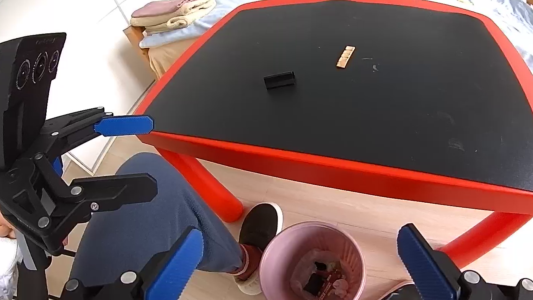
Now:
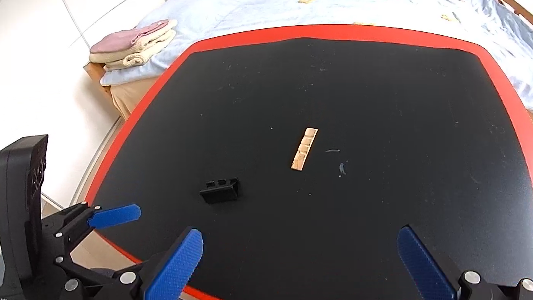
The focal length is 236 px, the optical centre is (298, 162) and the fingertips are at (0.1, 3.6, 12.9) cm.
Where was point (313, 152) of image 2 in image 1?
[353, 58]
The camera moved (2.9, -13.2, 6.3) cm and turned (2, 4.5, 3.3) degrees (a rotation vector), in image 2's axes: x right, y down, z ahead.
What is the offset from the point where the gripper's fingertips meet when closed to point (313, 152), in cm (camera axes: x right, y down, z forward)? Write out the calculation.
Match in image 1: (353, 58)
Lens distortion: too large to triangulate
Depth ≈ 26.3 cm
Right of the camera = (x - centre x) * depth / focal length = (313 - 298) * 26.3 / 236 = 1.7 cm
Down from the camera = (y - centre y) * depth / focal length = (152 - 162) * 26.3 / 236 = -1.1 cm
From the fingertips = (right, down, depth) - fingertips = (1.7, -1.1, 26.3) - (0.1, 3.6, 12.9) = (1.6, -4.7, 13.4) cm
Between the fingers? no
